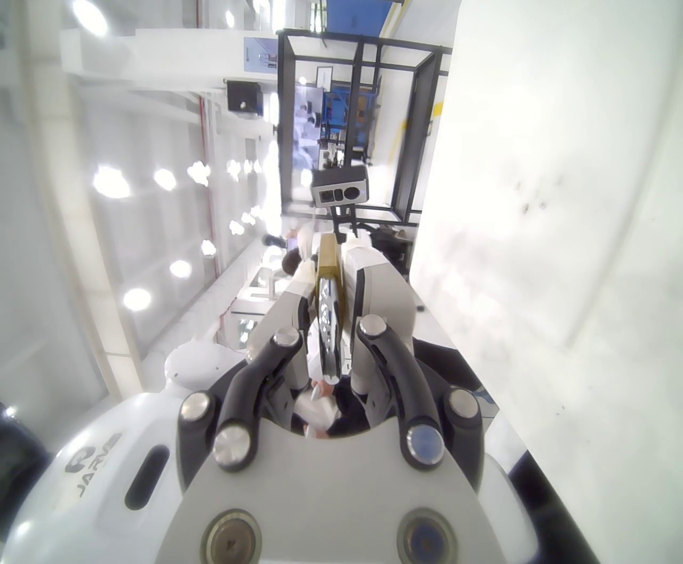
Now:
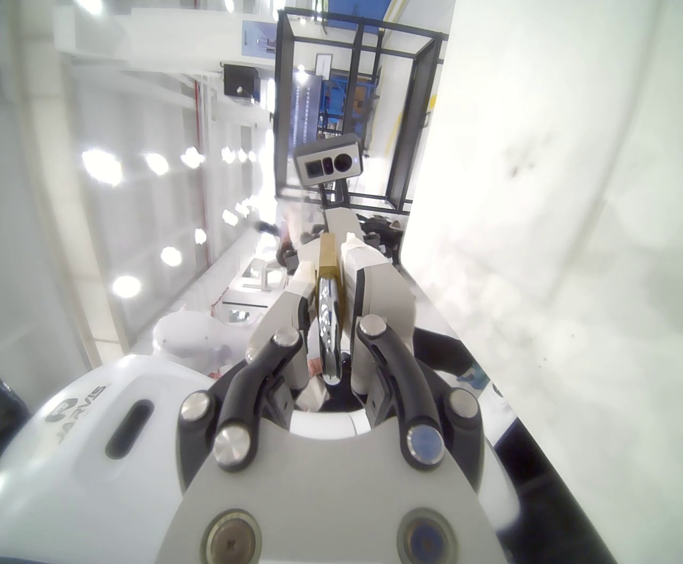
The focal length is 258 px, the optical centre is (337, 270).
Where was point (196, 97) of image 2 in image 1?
[200, 112]
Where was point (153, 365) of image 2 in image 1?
[166, 404]
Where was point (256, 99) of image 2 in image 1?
[259, 113]
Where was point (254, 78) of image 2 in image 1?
[256, 93]
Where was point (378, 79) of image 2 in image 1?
[378, 89]
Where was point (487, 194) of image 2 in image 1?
[497, 227]
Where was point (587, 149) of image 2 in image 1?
[601, 195]
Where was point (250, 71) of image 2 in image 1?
[253, 86]
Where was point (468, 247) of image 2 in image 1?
[479, 278]
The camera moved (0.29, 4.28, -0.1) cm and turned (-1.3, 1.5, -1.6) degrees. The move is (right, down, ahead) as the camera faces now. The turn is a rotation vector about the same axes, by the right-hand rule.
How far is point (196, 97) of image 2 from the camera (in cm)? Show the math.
Same point in image 1: (200, 112)
Lens distortion: too large to triangulate
Depth ≈ 468.9 cm
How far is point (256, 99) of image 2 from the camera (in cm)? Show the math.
Same point in image 1: (259, 113)
Lens distortion: small
With the camera's turn undone = (259, 113) rotated by (1.3, -1.5, 1.6) degrees = (255, 101)
Disparity in y = 101 − 99 = 2 px, too small to triangulate
Depth ≈ 417.2 cm
